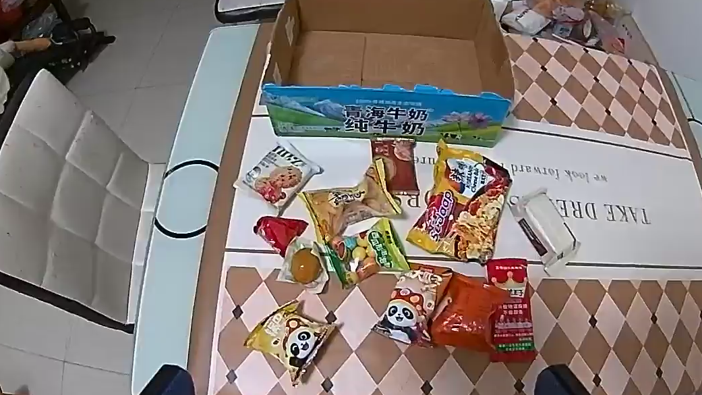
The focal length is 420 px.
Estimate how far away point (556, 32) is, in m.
1.095
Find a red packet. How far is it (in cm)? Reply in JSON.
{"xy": [510, 310], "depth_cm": 49.6}
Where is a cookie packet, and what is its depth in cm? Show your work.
Pixel: (276, 177)
Endpoints: (259, 196), (302, 154)
Span in the image = √((302 - 259)² + (196 - 154)²) = 60 px
Physical span ≈ 8.7 cm
Depth = focal length × physical span / span in the image = 420 × 8.7 / 60 = 60.9 cm
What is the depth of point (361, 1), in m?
0.620
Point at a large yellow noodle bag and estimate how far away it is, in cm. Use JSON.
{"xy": [462, 209], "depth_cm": 54.8}
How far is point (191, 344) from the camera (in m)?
0.494
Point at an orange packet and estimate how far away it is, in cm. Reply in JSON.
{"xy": [465, 310], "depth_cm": 48.9}
